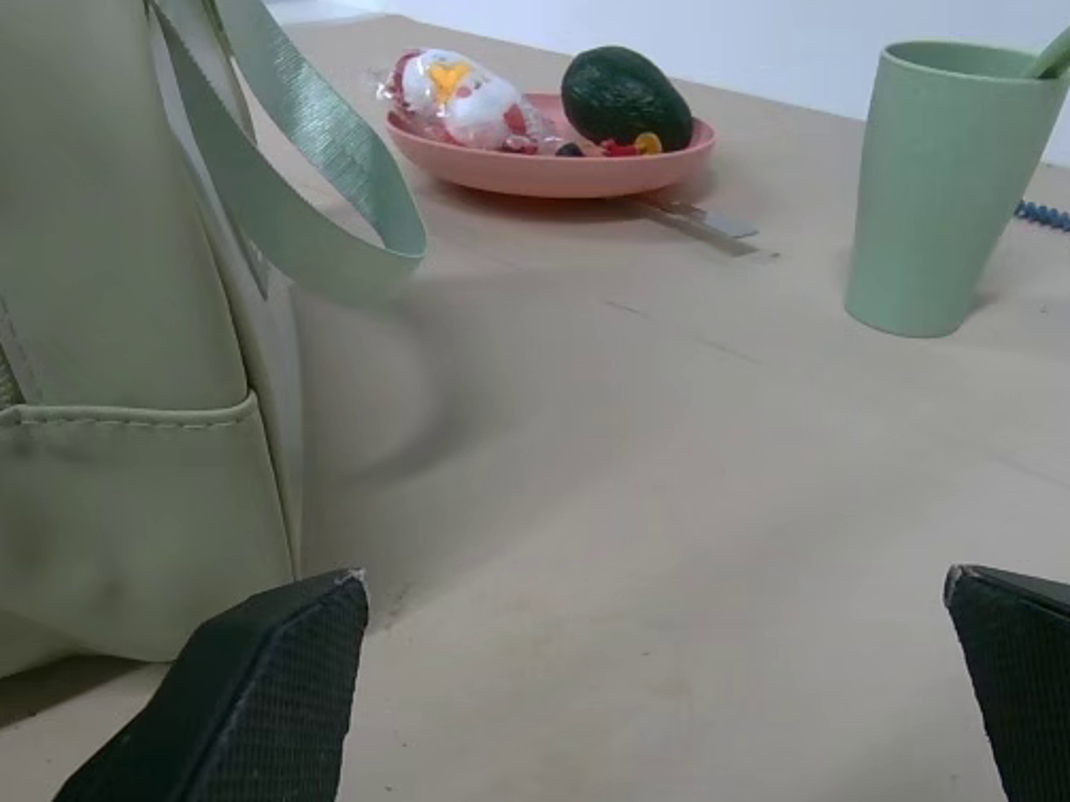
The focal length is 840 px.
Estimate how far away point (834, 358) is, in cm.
32.8
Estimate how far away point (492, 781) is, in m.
0.173
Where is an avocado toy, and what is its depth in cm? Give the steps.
Pixel: (620, 98)
Opposite edges: (561, 89), (688, 105)
Size in pixels = sqrt((688 - 561)**2 + (105 - 89)**2) = 128 px
Actual size ~ 7.8 cm
Depth = focal length * actual size / size in pixels = 840 * 7.8 / 128 = 51.2 cm
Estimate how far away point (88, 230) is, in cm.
13.8
